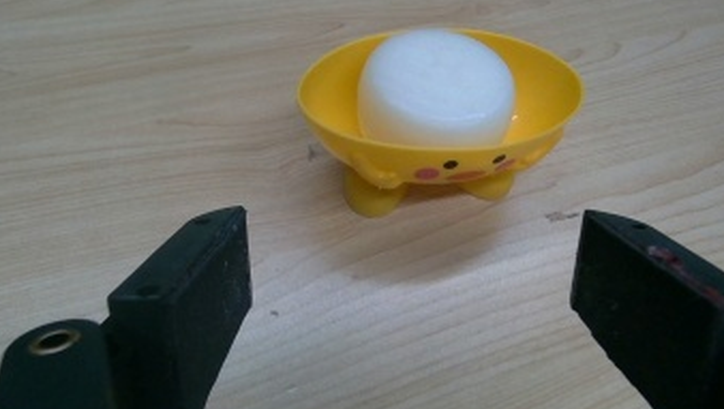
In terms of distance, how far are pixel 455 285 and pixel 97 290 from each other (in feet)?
0.494

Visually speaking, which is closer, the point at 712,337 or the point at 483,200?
the point at 712,337

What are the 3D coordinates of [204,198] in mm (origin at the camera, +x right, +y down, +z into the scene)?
(-74, -3, 220)

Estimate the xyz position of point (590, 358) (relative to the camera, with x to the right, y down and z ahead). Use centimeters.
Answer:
(9.6, 6.5, 19.3)

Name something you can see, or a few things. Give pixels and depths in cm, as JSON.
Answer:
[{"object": "bowl", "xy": [545, 103], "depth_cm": 21.9}, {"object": "puck", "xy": [435, 84], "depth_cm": 18.5}]

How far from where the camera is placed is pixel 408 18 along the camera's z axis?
32.1 cm

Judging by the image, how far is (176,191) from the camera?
8.69 inches

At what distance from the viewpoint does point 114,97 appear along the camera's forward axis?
0.824ft

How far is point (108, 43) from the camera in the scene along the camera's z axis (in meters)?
0.275

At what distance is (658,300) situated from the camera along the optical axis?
0.243 feet

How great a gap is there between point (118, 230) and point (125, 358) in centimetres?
15.9

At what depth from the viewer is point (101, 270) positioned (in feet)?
0.638

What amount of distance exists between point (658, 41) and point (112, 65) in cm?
36.7

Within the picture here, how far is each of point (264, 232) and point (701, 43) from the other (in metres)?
0.348

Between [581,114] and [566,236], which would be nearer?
[566,236]

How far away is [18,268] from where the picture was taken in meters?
0.191

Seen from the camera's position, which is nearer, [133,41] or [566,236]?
[566,236]

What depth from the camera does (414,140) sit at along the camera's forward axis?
0.182m
